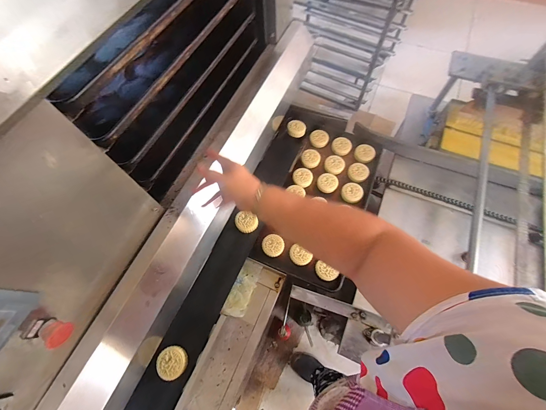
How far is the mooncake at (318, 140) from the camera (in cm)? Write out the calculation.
Opposite edges: (308, 138), (329, 138)
Actual span ≈ 8.3 cm
Span in the image = 329 - 308 = 21 px
Focal length ≈ 250 px
Distance from the camera = focal length · actual span / span in the image = 250 · 8.3 / 21 = 98.8 cm
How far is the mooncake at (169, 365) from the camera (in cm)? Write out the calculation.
Opposite edges: (171, 345), (171, 381)
Actual span ≈ 9.1 cm
Span in the image = 381 - 345 = 36 px
Distance from the camera = focal length · actual span / span in the image = 250 · 9.1 / 36 = 63.2 cm
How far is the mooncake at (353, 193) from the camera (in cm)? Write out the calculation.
Opposite edges: (340, 193), (364, 193)
Actual span ≈ 8.4 cm
Span in the image = 364 - 340 = 24 px
Distance from the camera = focal length · actual span / span in the image = 250 · 8.4 / 24 = 87.5 cm
